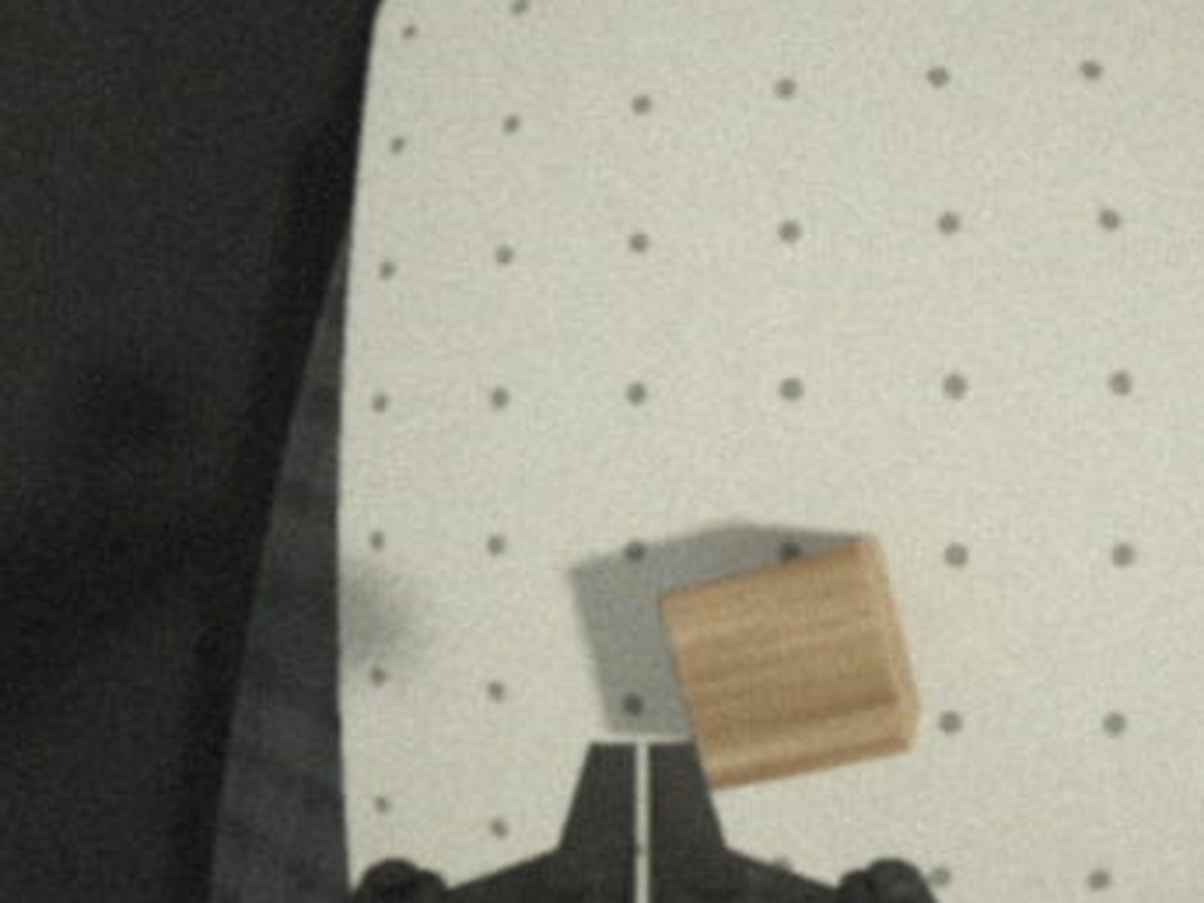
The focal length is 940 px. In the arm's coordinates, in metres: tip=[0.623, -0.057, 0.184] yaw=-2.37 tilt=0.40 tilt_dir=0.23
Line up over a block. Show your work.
Block: pixel (792, 666)
Spot straight below the gripper: (802, 651)
Error right in the image ≈ -0.002 m
Error up in the image ≈ -0.004 m
Image right, in the arm's axes = (cos(yaw), sin(yaw)) = (cos(-2.37), sin(-2.37)) = (-0.717, -0.697)
Image up, in the arm's axes = (-sin(yaw), cos(yaw)) = (0.697, -0.717)
Move = error right × image right + error up × image up = -0.002 × (-0.717, -0.697) + (-0.004) × (0.697, -0.717) = (-0.001, 0.004) m
New position = tip + move = (0.623, -0.057) + (-0.001, 0.004) = (0.622, -0.053) m
Length of the move = √((-0.001)² + 0.004²) = 0.004 m
Already lined up (within 0.02 m)? 0.004 < 0.02, so yes
